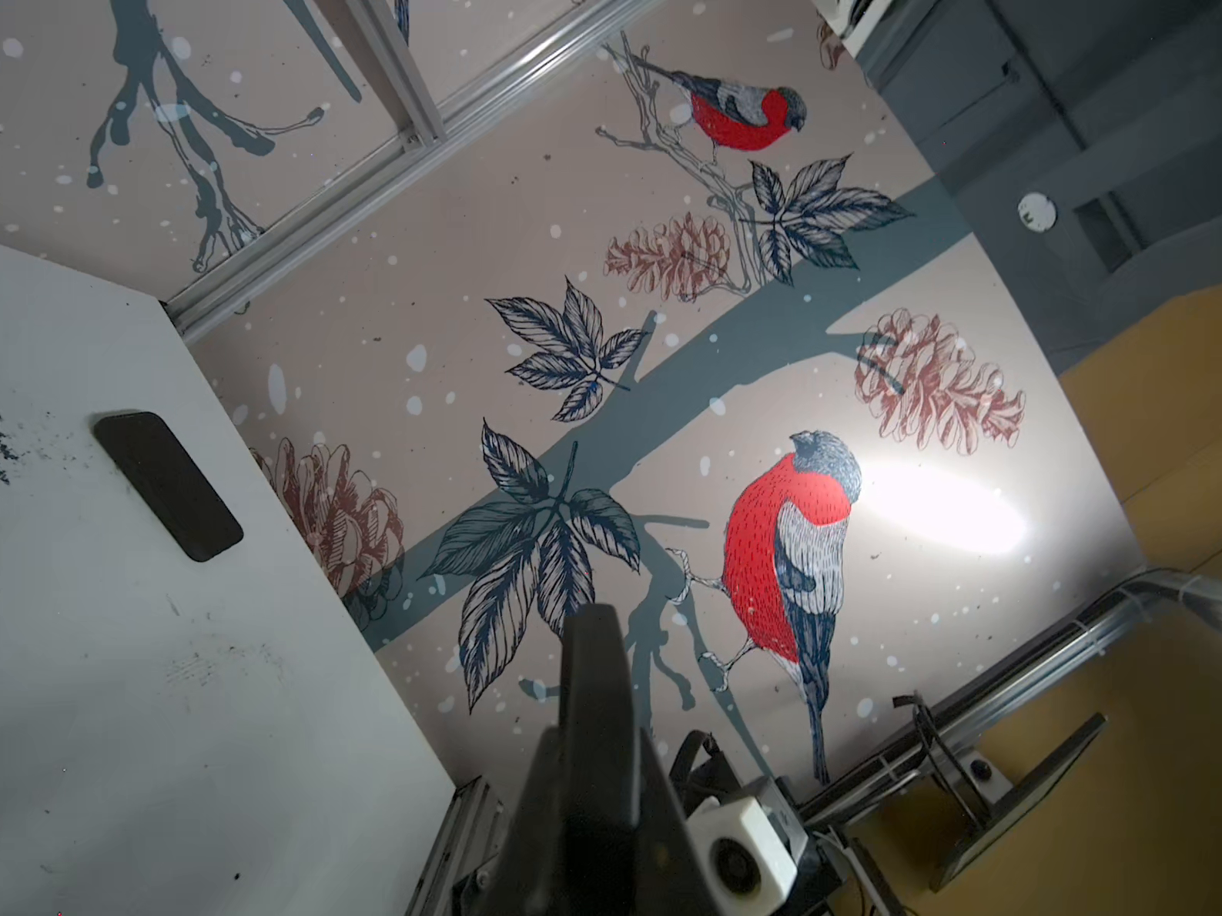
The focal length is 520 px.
Prompt: Would a 1.3 inches slot accommodate the dark phone at (135, 437) widthwise? Write 1 for yes and 0 for no.
Response: 0

